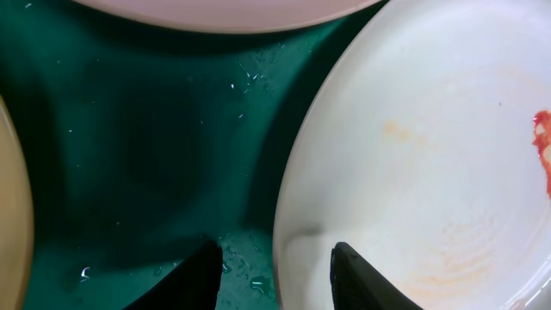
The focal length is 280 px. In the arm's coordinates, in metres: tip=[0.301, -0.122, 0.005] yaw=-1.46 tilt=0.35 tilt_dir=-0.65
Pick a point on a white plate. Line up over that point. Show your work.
White plate: pixel (416, 179)
Where the gripper would land: (271, 249)
Error right in the image ≈ 0.059 m
Error up in the image ≈ 0.022 m
Image right, in the arm's axes = (cos(yaw), sin(yaw)) = (cos(-1.46), sin(-1.46)) = (0.111, -0.994)
Image up, in the arm's axes = (-sin(yaw), cos(yaw)) = (0.994, 0.111)
Move = error right × image right + error up × image up = 0.059 × (0.111, -0.994) + 0.022 × (0.994, 0.111) = (0.028, -0.056) m
New position = tip + move = (0.301, -0.122) + (0.028, -0.056) = (0.329, -0.178) m
Distance to move = √(0.028² + (-0.056)²) = 0.063 m
Lined up to begin with (within 0.02 m)? 0.063 ≥ 0.02, so no
